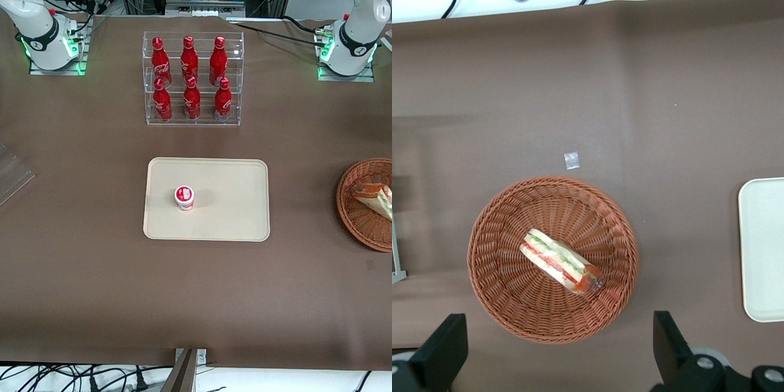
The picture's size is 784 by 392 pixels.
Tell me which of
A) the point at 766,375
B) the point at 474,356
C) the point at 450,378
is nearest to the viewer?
the point at 766,375

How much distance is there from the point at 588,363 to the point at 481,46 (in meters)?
0.64

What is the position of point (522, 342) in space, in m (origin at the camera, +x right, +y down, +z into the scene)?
(-0.128, 0.284, 0.604)

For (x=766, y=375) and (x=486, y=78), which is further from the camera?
(x=486, y=78)

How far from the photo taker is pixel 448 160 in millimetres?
603

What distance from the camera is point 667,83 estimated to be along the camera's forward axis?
591mm

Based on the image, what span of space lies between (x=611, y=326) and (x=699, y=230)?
248 millimetres

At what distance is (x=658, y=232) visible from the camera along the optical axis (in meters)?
0.59

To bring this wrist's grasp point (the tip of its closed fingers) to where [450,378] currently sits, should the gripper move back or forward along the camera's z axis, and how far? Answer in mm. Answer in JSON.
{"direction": "back", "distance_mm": 37}

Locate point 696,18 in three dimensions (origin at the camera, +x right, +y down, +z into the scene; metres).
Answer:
(0.199, -0.327, 0.588)

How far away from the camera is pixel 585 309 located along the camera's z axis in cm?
58.2

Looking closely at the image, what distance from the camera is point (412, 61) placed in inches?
23.68

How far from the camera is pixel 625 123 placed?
594 mm

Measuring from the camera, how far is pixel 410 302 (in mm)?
609

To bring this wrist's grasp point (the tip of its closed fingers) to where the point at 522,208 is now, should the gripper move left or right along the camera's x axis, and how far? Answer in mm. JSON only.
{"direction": "left", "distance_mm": 106}

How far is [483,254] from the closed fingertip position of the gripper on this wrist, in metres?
0.44

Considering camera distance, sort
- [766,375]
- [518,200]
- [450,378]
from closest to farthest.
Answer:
[766,375]
[450,378]
[518,200]

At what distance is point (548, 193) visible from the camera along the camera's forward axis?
1.880 ft

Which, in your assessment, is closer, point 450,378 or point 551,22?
point 450,378

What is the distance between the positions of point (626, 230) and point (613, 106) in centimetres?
23.3

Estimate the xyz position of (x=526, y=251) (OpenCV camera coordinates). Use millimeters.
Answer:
(-106, 95, 542)

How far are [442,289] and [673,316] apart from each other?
17.65 inches

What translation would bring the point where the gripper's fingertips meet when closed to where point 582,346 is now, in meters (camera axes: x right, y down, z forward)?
(0.005, 0.235, 0.439)

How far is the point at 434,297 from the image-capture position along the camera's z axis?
608 millimetres

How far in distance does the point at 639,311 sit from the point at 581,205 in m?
0.23

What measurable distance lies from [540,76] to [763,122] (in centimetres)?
42.3
